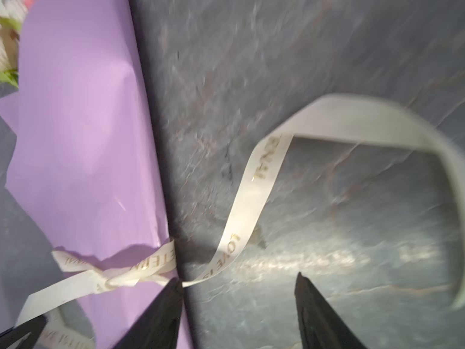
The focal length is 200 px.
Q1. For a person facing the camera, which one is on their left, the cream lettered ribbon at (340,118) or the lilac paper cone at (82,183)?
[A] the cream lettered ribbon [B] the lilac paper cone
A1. A

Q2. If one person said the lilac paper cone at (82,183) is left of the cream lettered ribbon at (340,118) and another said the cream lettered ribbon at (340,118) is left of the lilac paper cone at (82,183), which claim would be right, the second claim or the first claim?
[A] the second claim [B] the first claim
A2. B

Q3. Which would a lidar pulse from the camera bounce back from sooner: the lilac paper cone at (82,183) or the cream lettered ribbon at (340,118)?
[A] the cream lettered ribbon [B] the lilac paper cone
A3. A

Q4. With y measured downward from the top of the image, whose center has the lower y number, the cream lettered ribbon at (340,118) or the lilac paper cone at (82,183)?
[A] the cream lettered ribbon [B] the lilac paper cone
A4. A

